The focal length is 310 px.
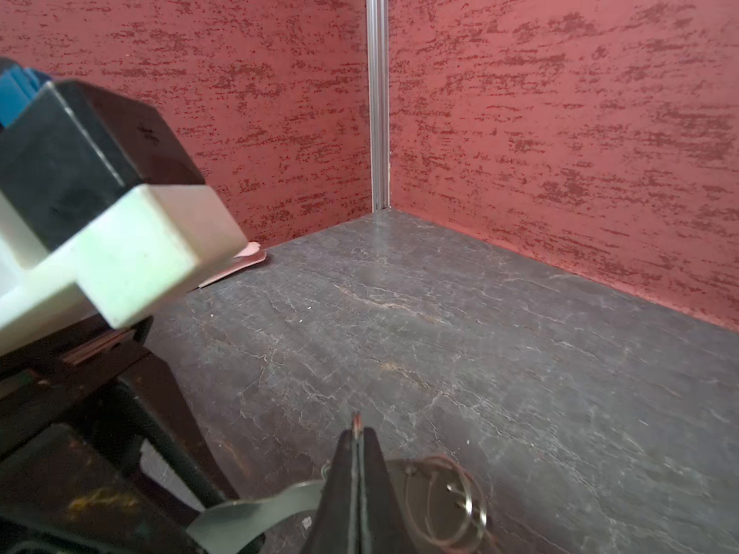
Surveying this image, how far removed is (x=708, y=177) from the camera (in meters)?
0.39

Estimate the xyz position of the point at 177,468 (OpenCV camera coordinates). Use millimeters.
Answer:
(-70, 65, 111)

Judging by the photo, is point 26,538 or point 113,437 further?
point 113,437

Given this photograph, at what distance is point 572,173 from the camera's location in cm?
49.1

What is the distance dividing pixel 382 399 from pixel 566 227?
415 millimetres

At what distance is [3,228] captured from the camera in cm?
6.2

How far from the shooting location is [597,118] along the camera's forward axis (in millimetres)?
445

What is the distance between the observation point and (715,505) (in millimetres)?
242

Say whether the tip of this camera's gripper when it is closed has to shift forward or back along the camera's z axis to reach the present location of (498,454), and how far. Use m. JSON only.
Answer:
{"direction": "forward", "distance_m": 0.178}

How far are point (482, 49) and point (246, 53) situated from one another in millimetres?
415

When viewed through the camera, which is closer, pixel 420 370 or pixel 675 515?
pixel 675 515

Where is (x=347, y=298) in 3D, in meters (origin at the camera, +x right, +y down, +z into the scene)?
(-0.036, 0.029, 0.475)

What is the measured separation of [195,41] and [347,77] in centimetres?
30.9

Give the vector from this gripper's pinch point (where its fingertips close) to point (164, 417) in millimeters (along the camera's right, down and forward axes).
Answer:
(-72, 0, 16)

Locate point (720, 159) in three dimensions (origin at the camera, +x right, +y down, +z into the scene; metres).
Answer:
(0.396, -0.125, 0.373)

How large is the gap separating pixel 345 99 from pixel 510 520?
0.73m

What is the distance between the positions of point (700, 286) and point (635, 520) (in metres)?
0.34

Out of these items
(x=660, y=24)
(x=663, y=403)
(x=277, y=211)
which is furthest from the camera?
(x=277, y=211)

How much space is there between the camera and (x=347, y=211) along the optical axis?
32.05 inches

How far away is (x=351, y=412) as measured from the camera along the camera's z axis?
309mm

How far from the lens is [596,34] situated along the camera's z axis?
1.359ft

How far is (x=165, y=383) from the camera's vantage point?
12.2 cm

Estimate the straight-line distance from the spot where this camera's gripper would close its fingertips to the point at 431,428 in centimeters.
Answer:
22.3

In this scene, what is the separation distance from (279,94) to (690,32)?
59.4 centimetres

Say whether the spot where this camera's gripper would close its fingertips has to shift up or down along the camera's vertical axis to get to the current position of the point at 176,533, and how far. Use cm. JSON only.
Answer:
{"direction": "down", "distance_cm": 2.5}

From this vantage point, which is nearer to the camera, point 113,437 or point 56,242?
point 56,242

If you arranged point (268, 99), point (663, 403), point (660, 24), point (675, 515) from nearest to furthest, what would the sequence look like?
1. point (675, 515)
2. point (663, 403)
3. point (660, 24)
4. point (268, 99)
